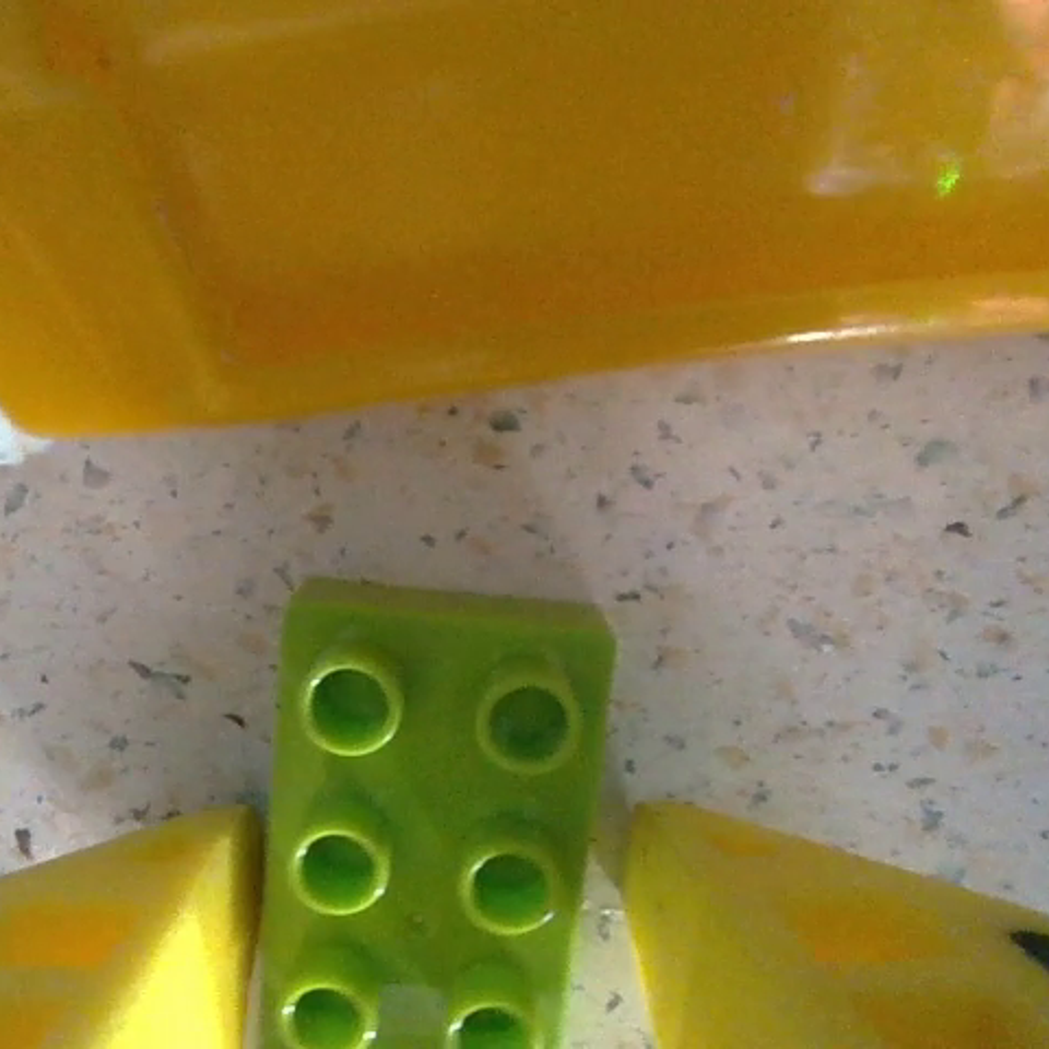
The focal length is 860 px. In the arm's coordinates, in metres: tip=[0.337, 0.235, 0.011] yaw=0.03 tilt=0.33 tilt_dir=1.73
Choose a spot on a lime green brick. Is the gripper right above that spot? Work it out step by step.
Lime green brick: pixel (442, 787)
Where the gripper would land: (446, 851)
Error right in the image ~ 0.000 m
Error up in the image ~ 0.013 m
Image right, in the arm's axes = (cos(yaw), sin(yaw)) = (cos(0.03), sin(0.03)) = (1.000, 0.030)
Image up, in the arm's axes = (-sin(yaw), cos(yaw)) = (-0.030, 1.000)
Move = error right * image right + error up * image up = 0.000 * (1.000, 0.030) + 0.013 * (-0.030, 1.000) = (0.000, 0.013) m
New position = tip + move = (0.337, 0.235) + (0.000, 0.013) = (0.337, 0.248) m
Length of the move = sqrt(0.000**2 + 0.013**2) = 0.013 m
Lined up (within 0.02 m)? 0.013 < 0.02, so yes
